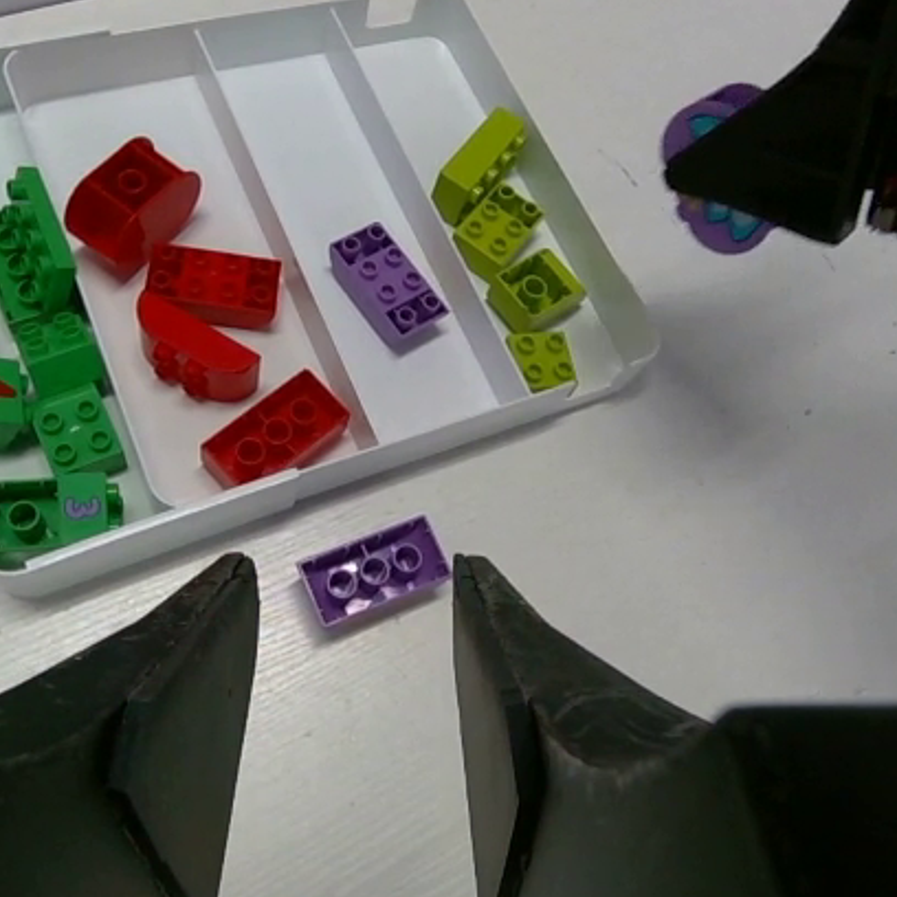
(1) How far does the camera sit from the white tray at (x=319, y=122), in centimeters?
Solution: 49.3 cm
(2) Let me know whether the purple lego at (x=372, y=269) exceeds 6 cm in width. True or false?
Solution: False
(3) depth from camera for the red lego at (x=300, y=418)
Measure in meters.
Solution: 0.411 m
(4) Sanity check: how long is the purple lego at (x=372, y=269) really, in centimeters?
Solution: 6.5 cm
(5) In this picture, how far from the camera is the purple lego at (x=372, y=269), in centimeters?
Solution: 44.0 cm
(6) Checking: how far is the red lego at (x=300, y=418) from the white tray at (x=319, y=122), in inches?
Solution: 7.6 in
